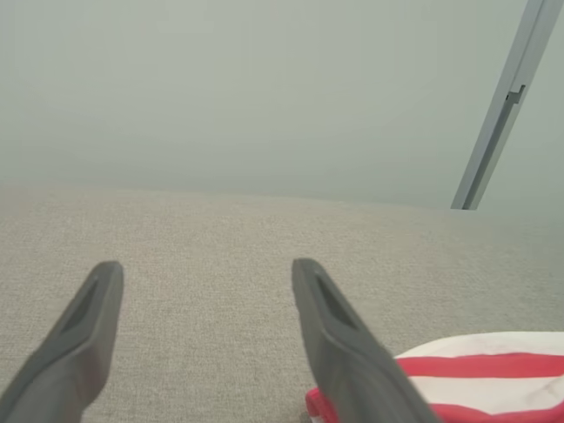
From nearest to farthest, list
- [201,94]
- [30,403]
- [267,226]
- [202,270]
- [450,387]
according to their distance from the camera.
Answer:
[30,403] → [450,387] → [202,270] → [267,226] → [201,94]

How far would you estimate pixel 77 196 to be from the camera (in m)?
0.448

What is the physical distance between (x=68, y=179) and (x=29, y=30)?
26.5cm

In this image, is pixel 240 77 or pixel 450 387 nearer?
pixel 450 387

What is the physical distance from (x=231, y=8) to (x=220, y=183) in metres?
0.312

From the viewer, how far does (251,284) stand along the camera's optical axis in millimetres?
344

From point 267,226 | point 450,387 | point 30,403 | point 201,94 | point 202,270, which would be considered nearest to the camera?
point 30,403

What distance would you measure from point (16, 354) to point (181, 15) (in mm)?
631

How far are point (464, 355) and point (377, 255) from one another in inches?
5.62

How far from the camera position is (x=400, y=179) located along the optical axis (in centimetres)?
92.9

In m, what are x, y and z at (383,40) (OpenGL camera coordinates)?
(0.175, 0.300, -0.803)

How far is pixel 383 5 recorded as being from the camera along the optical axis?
777 millimetres

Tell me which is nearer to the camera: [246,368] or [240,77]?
[246,368]

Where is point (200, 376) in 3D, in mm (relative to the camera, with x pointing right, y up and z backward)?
(-50, -102, -253)

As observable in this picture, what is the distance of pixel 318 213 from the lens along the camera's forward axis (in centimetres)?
50.0

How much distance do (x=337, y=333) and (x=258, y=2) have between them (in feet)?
2.457

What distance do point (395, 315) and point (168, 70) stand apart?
0.594 metres

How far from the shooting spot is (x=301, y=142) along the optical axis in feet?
2.792

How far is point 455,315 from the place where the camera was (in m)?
0.354

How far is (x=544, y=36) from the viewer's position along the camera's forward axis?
2.833ft

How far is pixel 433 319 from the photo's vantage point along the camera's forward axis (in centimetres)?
34.4

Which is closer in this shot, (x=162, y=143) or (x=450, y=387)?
(x=450, y=387)

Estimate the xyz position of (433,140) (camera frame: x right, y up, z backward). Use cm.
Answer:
(29.6, 13.9, -90.6)
